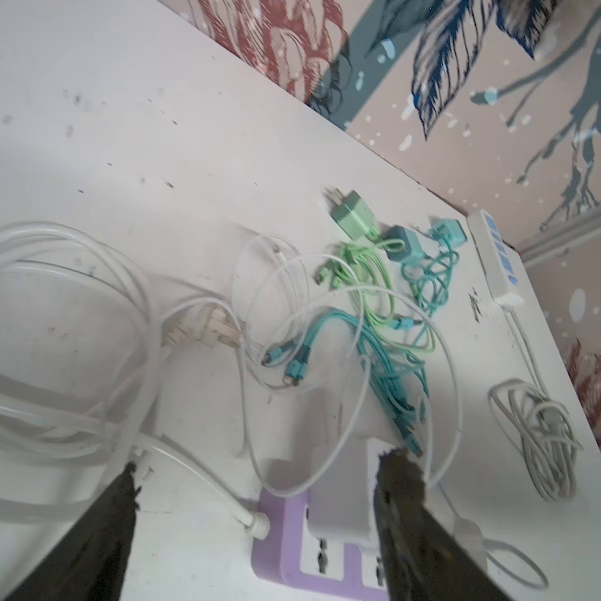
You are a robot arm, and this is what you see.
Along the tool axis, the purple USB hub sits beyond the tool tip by 51mm.
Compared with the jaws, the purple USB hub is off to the right.
